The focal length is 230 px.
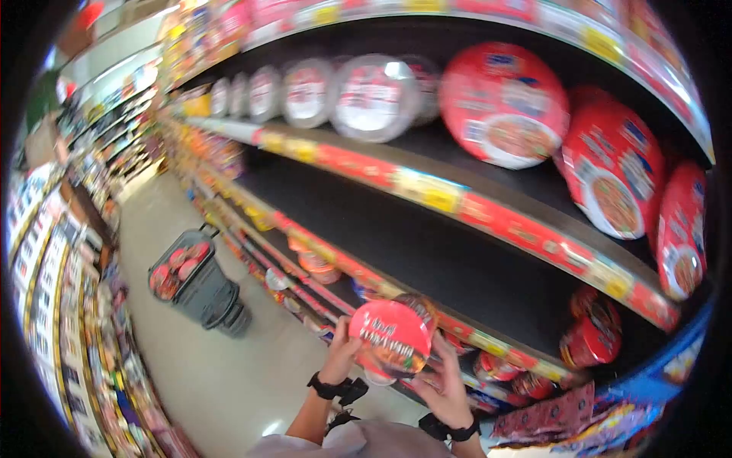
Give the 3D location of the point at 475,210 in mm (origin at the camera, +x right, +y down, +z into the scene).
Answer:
(128, -17, 249)

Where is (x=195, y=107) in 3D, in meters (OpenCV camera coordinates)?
(-0.720, -0.496, 0.703)

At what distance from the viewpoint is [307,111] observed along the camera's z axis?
383 millimetres

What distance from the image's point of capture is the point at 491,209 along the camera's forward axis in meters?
0.239

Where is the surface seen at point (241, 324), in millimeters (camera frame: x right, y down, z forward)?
(-815, 657, 1287)

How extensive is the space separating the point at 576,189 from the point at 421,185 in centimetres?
22.2

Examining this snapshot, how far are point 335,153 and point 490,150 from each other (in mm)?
233

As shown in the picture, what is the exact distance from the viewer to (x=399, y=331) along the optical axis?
1.007 ft

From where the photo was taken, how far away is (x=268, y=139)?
0.432 m

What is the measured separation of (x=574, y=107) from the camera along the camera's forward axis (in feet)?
0.624

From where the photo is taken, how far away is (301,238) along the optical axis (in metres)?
0.613

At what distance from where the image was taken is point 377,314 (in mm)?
327

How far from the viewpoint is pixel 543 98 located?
0.213 metres

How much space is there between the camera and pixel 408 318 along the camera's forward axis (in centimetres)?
30.1
